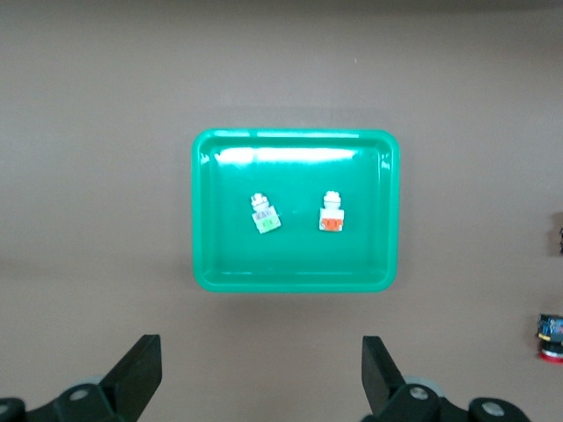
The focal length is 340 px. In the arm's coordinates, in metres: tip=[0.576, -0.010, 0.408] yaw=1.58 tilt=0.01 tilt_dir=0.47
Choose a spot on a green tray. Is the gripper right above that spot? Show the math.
Green tray: pixel (292, 166)
Going straight down, the gripper lands at: (277, 228)
Error right in the picture ≈ 0.028 m
Error up in the picture ≈ 0.102 m
Picture right, in the arm's axes = (cos(yaw), sin(yaw)) = (cos(1.58), sin(1.58)) = (-0.009, 1.000)
Picture up, in the arm's axes = (-sin(yaw), cos(yaw)) = (-1.000, -0.009)
Move = error right * picture right + error up * picture up = 0.028 * (-0.009, 1.000) + 0.102 * (-1.000, -0.009) = (-0.102, 0.027) m
Target = tip + move = (0.576, -0.010) + (-0.102, 0.027) = (0.474, 0.017) m
Distance to move = sqrt((-0.102)^2 + 0.027^2) = 0.106 m
Lined up (within 0.02 m)? 0.106 >= 0.02, so no
